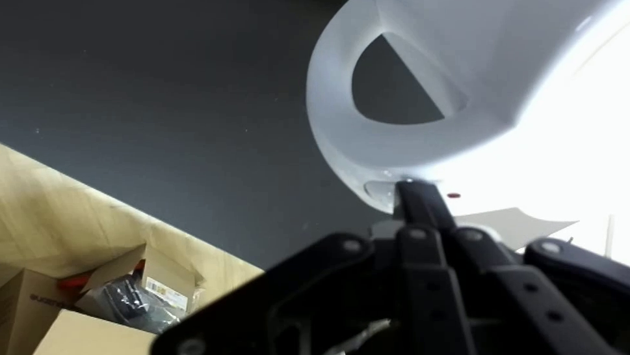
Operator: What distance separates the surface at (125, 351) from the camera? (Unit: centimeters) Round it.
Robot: 142 centimeters
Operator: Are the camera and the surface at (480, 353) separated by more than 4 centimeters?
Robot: Yes
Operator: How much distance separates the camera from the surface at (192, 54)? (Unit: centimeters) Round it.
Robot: 30 centimeters
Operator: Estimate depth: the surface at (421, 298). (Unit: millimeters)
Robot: 93 millimeters
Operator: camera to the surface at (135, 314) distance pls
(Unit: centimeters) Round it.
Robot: 153 centimeters
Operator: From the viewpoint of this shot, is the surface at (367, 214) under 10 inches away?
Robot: No
